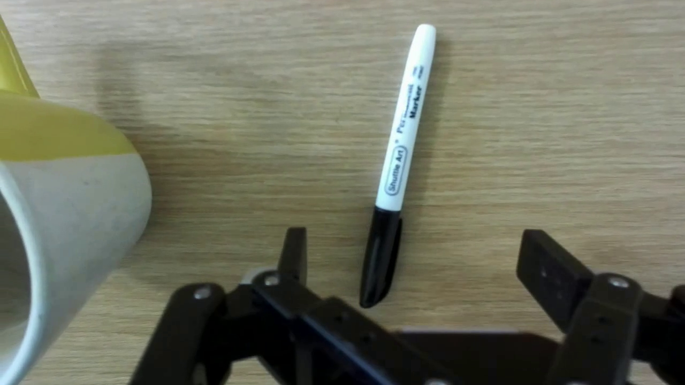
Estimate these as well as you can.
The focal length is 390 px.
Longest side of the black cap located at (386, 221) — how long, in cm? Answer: Roughly 5.0 cm.
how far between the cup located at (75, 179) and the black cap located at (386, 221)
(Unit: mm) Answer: Roughly 122 mm.
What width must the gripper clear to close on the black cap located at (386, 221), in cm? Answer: Roughly 1.6 cm.
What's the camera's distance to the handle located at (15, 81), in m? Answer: Roughly 0.155 m.
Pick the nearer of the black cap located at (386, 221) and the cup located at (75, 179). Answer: The cup.
